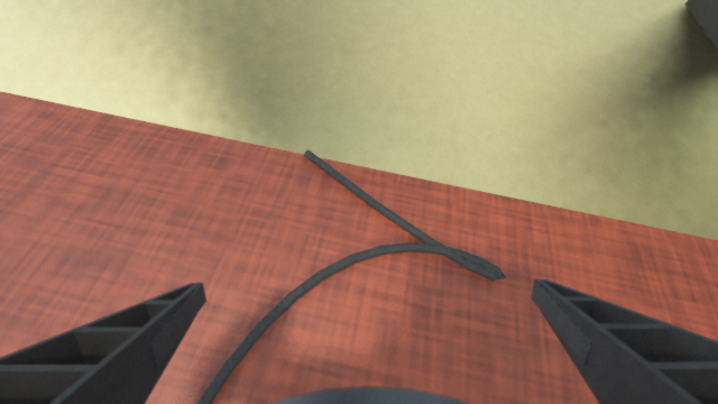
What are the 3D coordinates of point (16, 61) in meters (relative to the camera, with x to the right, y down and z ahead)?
(-1.471, -0.604, 1.377)

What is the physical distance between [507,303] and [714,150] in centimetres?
192.2

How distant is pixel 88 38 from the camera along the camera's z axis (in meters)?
1.495

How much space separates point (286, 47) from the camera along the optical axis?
1.569 metres

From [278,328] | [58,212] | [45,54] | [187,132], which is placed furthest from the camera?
[45,54]

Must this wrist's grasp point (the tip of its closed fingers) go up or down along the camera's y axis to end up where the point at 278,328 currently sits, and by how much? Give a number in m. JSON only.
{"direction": "down", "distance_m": 0.034}

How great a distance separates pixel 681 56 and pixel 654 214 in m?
1.272

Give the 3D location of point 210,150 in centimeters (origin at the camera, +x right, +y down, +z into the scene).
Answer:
(-9.9, -3.4, 21.4)

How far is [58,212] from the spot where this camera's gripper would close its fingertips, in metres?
0.192

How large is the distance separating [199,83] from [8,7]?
115.0 cm

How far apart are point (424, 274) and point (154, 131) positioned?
0.202m

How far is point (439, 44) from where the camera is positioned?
5.517 feet

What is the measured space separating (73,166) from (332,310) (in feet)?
0.607

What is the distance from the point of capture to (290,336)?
0.156 metres

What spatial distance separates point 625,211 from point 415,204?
1358 mm

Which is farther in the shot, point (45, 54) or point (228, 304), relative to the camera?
point (45, 54)

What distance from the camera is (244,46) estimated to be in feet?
5.082

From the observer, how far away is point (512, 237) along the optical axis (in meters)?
0.195

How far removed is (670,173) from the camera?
1300 mm

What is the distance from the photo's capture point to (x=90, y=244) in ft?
0.570

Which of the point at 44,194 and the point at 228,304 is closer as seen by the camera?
the point at 228,304

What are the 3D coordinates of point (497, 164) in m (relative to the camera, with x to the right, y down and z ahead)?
(0.543, -0.147, 1.258)

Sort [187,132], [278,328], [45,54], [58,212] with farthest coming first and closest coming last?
[45,54] > [187,132] > [58,212] > [278,328]

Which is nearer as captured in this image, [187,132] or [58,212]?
[58,212]

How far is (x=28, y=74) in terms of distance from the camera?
133.8cm

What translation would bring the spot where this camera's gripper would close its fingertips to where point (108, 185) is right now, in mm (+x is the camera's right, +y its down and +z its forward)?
(-154, -38, 91)
